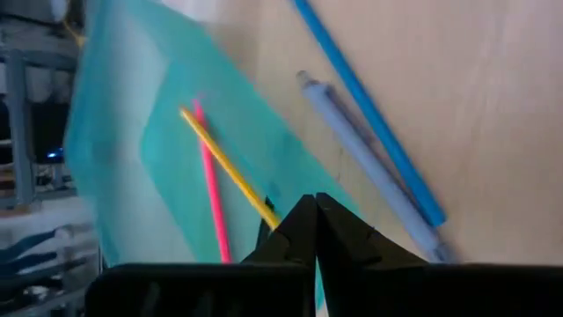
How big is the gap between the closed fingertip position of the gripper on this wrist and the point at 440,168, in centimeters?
7.2

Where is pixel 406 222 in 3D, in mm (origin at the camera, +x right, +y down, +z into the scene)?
(62, 30, 142)

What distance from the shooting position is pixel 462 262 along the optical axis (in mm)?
133

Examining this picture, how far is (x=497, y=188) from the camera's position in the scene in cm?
12.3

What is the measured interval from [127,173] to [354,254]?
333 millimetres

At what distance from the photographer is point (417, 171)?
0.14 metres

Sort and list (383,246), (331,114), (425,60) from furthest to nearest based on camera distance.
(331,114), (425,60), (383,246)

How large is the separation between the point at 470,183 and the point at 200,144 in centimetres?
19.7

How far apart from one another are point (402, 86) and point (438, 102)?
19 millimetres

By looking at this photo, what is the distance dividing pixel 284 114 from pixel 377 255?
0.14m

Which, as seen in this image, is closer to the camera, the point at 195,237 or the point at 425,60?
the point at 425,60

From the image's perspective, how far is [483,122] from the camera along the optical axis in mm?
125

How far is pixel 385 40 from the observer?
0.15 m

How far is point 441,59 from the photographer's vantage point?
133 millimetres

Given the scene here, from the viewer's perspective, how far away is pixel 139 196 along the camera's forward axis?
1.047ft

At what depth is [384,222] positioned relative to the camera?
154mm

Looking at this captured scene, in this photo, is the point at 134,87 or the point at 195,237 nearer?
the point at 195,237

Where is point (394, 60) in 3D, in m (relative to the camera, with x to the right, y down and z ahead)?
(0.057, -0.052, 0.146)

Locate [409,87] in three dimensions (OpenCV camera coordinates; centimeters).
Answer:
(6.3, -3.7, 14.2)

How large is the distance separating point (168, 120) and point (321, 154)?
0.17 meters

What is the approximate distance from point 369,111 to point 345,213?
0.263 feet

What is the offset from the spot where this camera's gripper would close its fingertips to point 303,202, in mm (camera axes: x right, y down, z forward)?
(-4, -5, -11)

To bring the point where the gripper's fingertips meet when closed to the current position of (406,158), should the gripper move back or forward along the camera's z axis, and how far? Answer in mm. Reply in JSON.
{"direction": "forward", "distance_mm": 34}

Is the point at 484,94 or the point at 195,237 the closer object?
the point at 484,94

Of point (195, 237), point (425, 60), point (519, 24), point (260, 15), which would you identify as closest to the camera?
point (519, 24)

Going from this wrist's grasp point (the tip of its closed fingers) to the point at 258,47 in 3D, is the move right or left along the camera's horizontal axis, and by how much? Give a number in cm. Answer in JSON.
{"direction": "left", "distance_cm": 2.9}

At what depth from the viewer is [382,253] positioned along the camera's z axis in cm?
6.4
